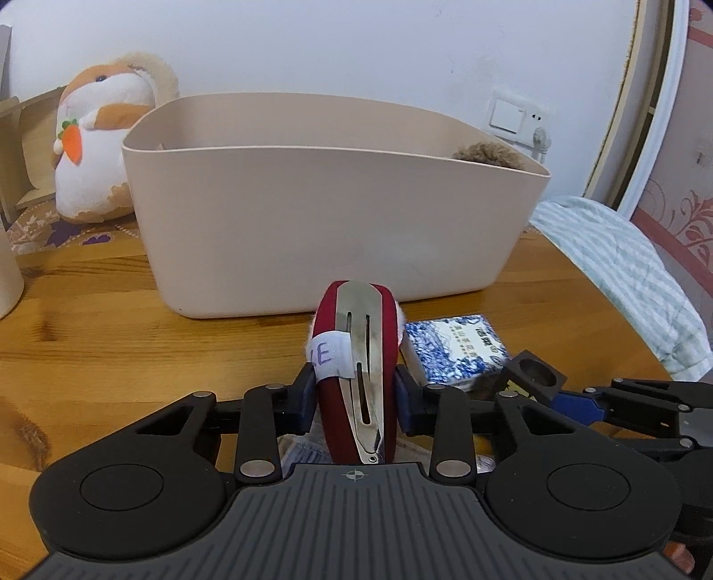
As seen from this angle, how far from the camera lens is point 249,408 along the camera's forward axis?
0.09 metres

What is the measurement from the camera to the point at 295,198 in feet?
0.49

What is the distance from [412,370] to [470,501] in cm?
14.3

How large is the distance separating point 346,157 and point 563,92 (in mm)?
635

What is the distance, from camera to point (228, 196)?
0.460 feet

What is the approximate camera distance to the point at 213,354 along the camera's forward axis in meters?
0.19

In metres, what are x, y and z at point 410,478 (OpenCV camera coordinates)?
(0.011, 0.037, 0.058)

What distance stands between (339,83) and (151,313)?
0.39 meters

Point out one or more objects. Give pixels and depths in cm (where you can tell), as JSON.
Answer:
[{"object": "red plush hair clip", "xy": [357, 357], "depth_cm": 14.3}, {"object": "beige container", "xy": [321, 232], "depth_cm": 17.0}, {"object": "plush hamster", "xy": [98, 147], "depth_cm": 20.7}, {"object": "clear plastic packet", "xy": [299, 451]}, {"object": "striped blanket", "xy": [624, 268], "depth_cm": 38.7}]

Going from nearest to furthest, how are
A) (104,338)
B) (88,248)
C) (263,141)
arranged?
(104,338)
(88,248)
(263,141)

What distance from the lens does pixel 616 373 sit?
0.751 ft

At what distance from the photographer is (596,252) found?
40.5 cm

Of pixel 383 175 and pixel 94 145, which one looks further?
pixel 94 145

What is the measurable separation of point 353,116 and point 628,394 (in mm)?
344

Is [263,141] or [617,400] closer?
[617,400]

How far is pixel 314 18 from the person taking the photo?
1.071 feet

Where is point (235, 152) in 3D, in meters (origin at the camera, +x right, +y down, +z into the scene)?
(-0.051, -0.059, 0.126)

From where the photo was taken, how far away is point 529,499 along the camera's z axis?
0.05 m
